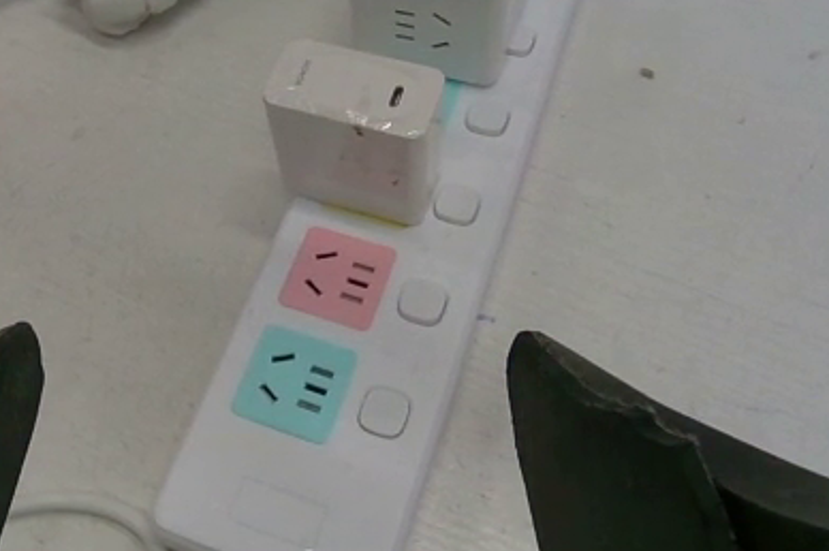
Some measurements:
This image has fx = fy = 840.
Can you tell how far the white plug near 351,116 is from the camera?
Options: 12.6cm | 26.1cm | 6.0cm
26.1cm
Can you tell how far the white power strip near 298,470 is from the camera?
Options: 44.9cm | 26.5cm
26.5cm
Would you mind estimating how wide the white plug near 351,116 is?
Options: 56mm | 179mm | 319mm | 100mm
56mm
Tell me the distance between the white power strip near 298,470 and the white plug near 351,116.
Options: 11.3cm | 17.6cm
11.3cm
